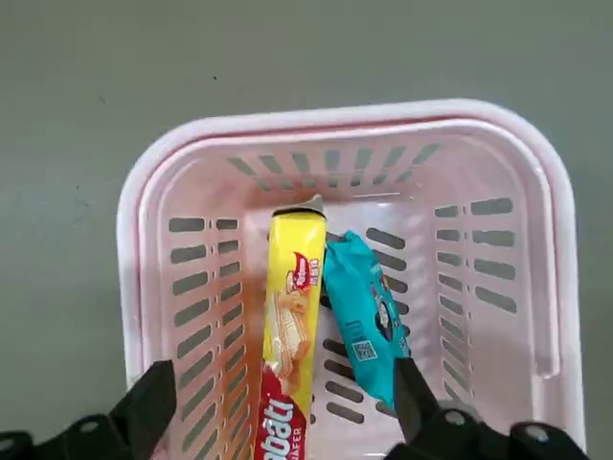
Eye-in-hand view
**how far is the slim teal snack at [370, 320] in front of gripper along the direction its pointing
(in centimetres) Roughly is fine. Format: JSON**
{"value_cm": 10}

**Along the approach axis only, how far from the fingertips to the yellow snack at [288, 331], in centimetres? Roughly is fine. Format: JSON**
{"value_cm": 6}

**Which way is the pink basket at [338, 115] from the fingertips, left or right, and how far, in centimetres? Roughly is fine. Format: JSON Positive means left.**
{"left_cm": -2}

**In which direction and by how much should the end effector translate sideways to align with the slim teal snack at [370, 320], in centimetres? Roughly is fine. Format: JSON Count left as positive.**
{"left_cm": -5}

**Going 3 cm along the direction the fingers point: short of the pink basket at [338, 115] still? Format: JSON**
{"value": false}

